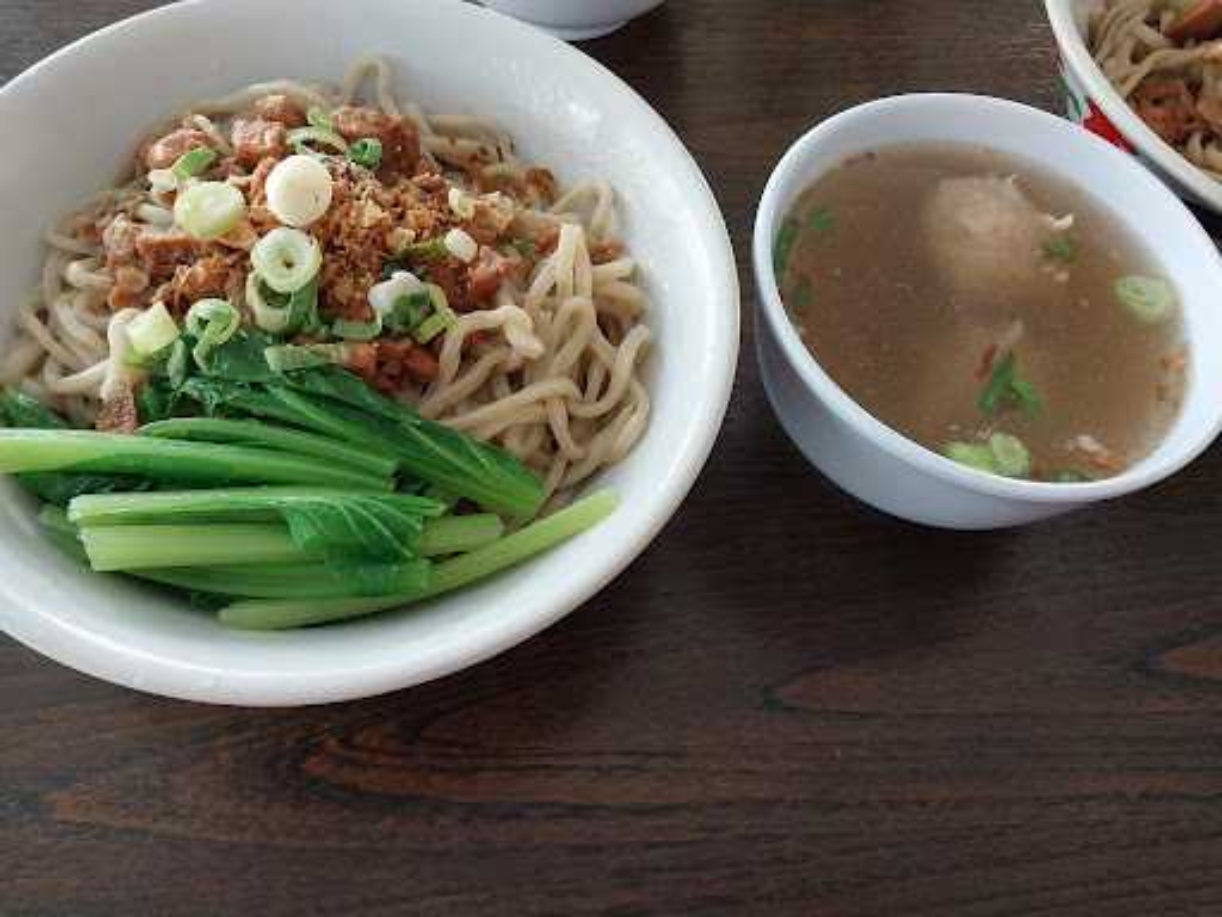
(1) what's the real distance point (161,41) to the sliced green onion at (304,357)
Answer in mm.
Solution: Approx. 102 millimetres.
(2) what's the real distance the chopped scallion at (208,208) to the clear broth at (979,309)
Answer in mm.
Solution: Approx. 189 millimetres.
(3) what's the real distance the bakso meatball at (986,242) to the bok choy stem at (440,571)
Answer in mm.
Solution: Approx. 163 millimetres.
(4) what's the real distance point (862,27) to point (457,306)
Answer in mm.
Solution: Approx. 186 millimetres.
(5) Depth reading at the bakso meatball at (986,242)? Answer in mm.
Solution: Approx. 433 millimetres.
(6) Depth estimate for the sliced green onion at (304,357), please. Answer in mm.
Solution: Approx. 389 millimetres.
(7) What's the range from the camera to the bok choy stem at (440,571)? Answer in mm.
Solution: Approx. 383 millimetres.
